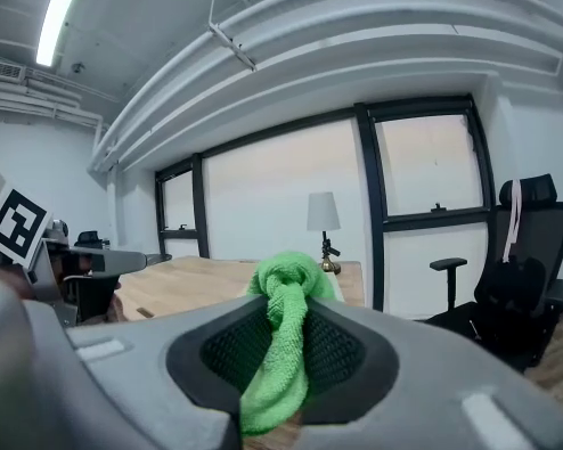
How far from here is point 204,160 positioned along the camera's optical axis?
171.6cm

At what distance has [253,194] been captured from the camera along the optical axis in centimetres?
149.9

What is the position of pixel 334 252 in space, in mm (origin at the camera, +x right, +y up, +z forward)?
(245, -129, 775)

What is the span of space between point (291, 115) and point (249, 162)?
0.563 metres

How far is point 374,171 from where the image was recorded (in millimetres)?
1014

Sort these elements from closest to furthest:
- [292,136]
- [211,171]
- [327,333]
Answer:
[327,333], [292,136], [211,171]

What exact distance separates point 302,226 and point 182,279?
89.9 centimetres

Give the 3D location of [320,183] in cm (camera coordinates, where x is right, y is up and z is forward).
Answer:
(29.6, 30.8, 124.8)

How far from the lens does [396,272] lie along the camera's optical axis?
1061 mm

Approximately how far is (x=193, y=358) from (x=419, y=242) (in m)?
1.340

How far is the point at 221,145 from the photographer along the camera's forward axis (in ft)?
5.041

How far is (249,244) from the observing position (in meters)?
1.575

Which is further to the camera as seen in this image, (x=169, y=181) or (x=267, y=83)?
(x=169, y=181)

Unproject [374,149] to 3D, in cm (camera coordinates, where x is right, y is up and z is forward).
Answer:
(62.1, 49.9, 99.6)

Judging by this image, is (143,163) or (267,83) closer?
(267,83)

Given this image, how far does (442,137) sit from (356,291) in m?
1.201

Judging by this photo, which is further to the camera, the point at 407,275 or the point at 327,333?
the point at 407,275

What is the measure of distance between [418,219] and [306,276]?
1213mm

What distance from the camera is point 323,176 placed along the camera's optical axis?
123.3cm

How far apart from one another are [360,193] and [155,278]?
55.58 inches

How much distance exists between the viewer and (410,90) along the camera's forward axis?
0.755 meters

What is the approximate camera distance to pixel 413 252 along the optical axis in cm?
99.9

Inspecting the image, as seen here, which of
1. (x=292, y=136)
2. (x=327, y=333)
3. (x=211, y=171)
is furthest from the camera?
(x=211, y=171)
